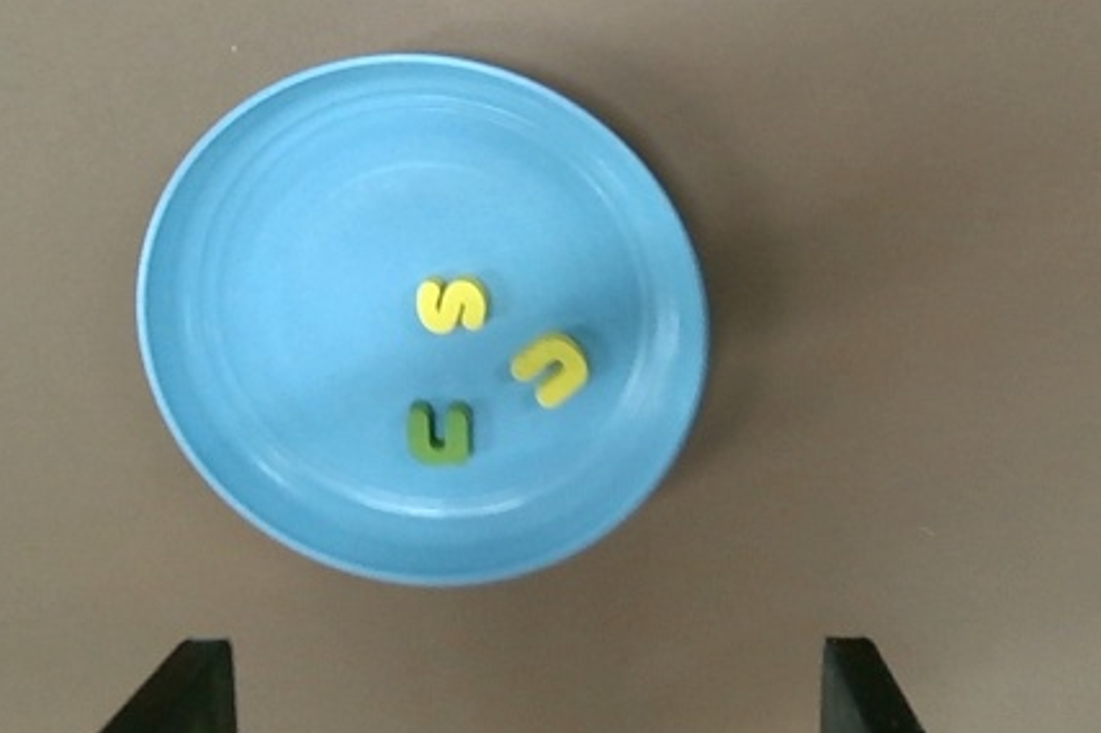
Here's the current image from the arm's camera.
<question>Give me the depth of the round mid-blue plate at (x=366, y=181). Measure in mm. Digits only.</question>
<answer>349</answer>
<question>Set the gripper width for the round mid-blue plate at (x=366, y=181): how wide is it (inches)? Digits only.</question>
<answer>7.7</answer>
